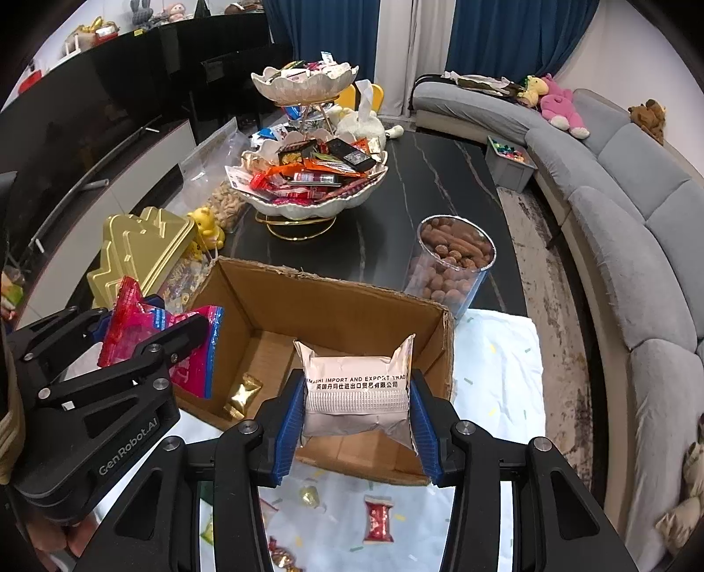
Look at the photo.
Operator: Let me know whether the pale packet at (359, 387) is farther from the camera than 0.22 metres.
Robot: no
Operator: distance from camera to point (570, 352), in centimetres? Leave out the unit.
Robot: 77.7
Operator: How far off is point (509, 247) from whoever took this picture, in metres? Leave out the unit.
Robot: 0.493
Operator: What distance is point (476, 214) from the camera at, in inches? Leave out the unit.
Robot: 21.4
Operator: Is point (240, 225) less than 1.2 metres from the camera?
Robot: yes
